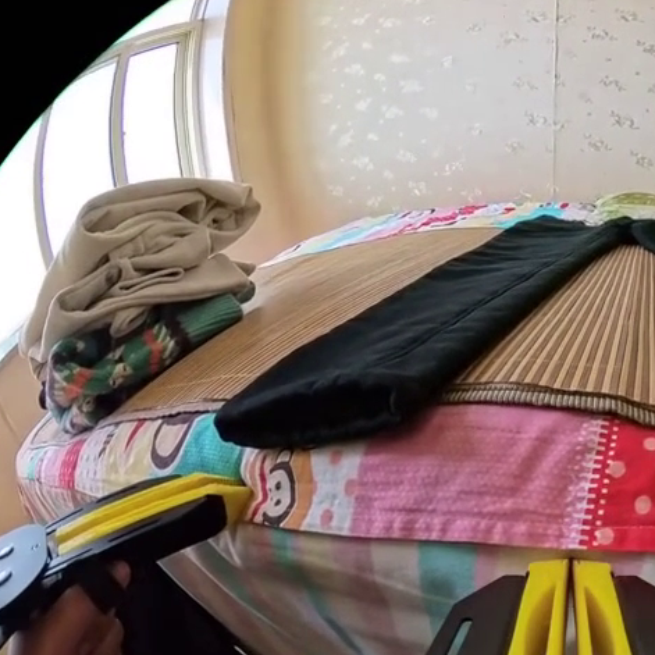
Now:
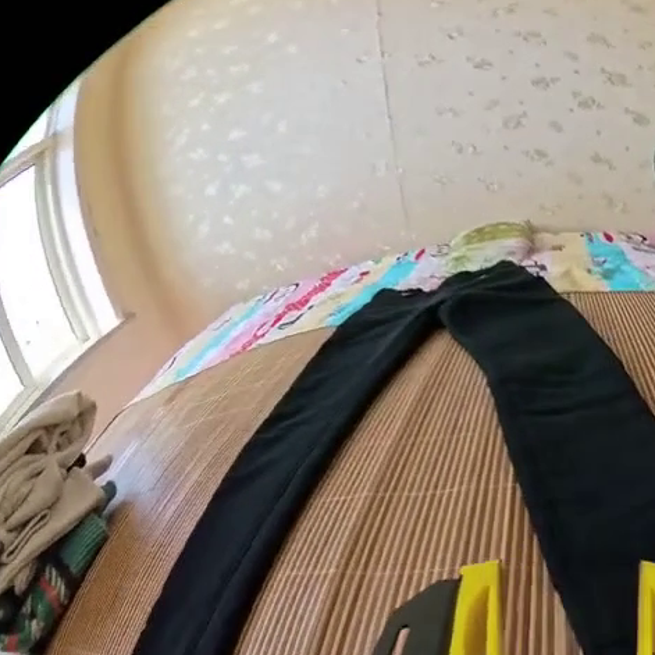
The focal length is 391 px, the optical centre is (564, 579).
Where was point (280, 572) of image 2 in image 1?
[545, 316]
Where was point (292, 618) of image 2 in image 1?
[582, 336]
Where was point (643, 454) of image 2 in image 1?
out of view
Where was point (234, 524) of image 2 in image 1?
[463, 288]
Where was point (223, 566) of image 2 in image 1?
[460, 303]
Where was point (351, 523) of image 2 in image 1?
[623, 307]
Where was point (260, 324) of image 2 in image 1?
[404, 225]
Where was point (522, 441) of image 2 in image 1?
out of view
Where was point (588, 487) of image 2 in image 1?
out of view
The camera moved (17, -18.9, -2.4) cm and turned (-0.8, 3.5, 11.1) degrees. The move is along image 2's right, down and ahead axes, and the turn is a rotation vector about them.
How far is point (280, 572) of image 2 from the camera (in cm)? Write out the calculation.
In image 1: (545, 316)
Lens distortion: too large to triangulate
Depth ≈ 27.8 cm
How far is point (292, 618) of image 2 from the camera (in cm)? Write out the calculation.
In image 1: (582, 336)
Lens distortion: too large to triangulate
Depth ≈ 25.1 cm
